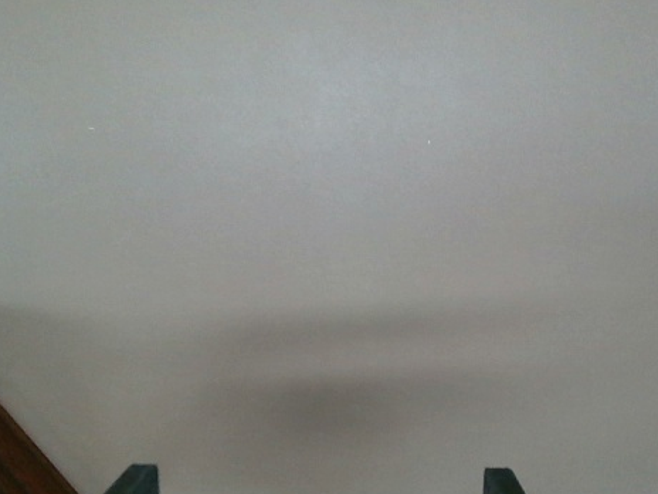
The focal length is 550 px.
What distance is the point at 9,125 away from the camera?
0.564m

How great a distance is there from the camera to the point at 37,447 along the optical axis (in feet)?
1.987

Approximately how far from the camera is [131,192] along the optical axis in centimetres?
56.8

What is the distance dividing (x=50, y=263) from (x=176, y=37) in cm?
26.2

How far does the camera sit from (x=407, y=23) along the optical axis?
20.99 inches

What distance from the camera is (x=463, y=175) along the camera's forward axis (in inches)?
21.69

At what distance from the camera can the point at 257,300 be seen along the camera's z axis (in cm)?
57.8

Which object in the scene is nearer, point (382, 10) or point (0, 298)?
point (382, 10)

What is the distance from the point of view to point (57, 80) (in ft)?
1.823

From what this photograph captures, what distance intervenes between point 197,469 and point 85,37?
46.0 cm

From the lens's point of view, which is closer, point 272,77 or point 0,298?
point 272,77

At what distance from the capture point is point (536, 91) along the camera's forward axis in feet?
1.760

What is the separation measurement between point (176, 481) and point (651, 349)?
21.31 inches

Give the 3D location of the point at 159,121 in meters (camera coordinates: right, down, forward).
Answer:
(-0.166, -0.123, 0.556)

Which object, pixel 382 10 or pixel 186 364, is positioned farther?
pixel 186 364

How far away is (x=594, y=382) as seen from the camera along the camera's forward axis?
22.64 inches

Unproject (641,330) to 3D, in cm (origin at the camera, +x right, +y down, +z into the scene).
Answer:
(33.5, 8.9, 56.5)

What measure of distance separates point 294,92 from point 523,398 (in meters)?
0.400

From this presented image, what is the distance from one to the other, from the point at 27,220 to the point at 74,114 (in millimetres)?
119

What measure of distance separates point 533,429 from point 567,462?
0.187 ft

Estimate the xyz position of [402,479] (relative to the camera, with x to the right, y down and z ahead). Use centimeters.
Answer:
(8.2, 26.0, 60.0)
